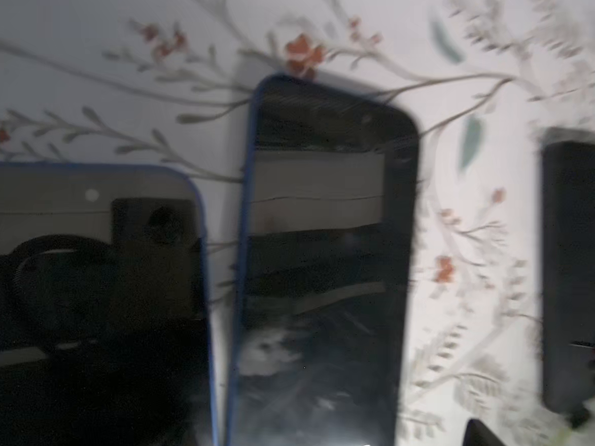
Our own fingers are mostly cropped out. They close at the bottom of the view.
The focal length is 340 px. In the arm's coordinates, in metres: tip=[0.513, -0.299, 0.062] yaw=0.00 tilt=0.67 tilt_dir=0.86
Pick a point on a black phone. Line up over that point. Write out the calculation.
Black phone: at (580, 163)
Spot straight below the gripper: (290, 398)
Offset right in the image ~ 0.175 m
Offset up in the image ~ 0.096 m
Image right, in the arm's axes = (cos(yaw), sin(yaw)) = (cos(0.00), sin(0.00)) = (1.000, 0.000)
Image up, in the arm's axes = (-sin(yaw), cos(yaw)) = (0.000, 1.000)
Move = offset right * image right + offset up * image up = 0.175 * (1.000, 0.000) + 0.096 * (0.000, 1.000) = (0.175, 0.096) m
Target = tip + move = (0.513, -0.299) + (0.175, 0.096) = (0.688, -0.203) m
Distance to move = sqrt(0.175**2 + 0.096**2) = 0.200 m
Lined up before moving (within 0.02 m)? 0.200 >= 0.02, so no
